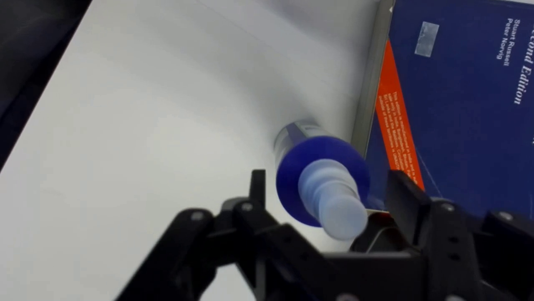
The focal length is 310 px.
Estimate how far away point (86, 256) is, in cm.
33.2
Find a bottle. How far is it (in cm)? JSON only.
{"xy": [321, 167], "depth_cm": 15.3}
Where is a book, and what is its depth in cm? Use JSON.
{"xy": [447, 128], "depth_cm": 25.8}
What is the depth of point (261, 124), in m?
0.305
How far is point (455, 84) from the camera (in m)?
0.253
